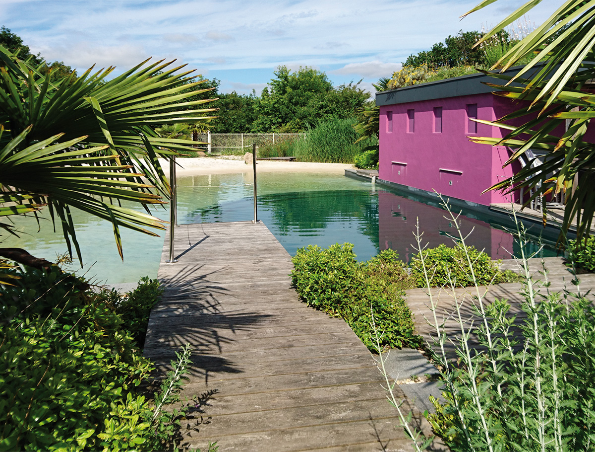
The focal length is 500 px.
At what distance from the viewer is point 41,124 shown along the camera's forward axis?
242 centimetres

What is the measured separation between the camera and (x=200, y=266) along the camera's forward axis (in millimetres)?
6645

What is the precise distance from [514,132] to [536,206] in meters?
9.90

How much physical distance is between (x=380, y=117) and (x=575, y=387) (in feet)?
65.9

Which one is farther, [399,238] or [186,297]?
[399,238]

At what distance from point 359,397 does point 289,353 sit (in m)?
0.84

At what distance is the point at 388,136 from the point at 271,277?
15552 millimetres

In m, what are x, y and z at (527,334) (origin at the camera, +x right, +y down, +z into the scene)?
(0.97, 0.45, 2.12)

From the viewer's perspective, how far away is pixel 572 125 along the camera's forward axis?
284 cm

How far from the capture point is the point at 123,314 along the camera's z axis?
14.8 feet

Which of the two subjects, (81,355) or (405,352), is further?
(405,352)

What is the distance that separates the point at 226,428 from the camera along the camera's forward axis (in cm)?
291

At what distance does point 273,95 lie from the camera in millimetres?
42000

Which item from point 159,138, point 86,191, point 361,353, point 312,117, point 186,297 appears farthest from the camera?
point 312,117

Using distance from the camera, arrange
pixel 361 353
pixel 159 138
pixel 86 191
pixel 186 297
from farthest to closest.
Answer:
1. pixel 186 297
2. pixel 361 353
3. pixel 159 138
4. pixel 86 191

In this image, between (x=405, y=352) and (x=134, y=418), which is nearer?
(x=134, y=418)

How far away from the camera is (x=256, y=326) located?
451 centimetres

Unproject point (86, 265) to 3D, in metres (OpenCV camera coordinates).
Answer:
(-3.67, 0.68, 8.73)

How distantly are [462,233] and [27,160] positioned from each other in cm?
1025

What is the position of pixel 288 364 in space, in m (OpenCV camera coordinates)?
(-0.07, 1.03, 3.73)

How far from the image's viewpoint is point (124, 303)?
475cm

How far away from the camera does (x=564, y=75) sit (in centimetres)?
249

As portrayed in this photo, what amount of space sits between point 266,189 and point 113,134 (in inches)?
633
